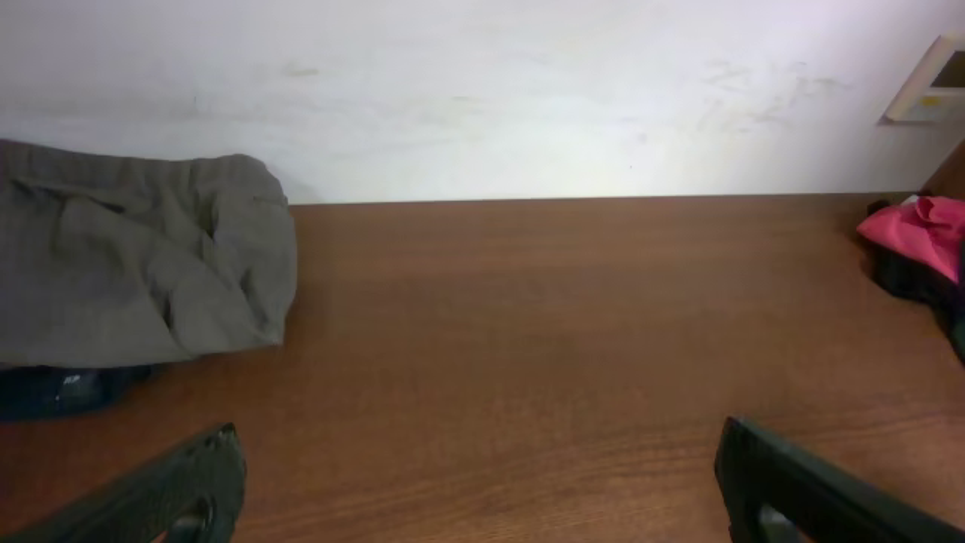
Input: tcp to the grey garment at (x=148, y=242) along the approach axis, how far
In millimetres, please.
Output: 324 millimetres
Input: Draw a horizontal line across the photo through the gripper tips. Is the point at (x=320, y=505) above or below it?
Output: below
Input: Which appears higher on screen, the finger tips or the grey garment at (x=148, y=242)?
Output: the grey garment at (x=148, y=242)
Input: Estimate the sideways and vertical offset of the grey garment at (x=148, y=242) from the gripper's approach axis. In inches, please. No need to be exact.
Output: left by 12 inches / down by 4 inches
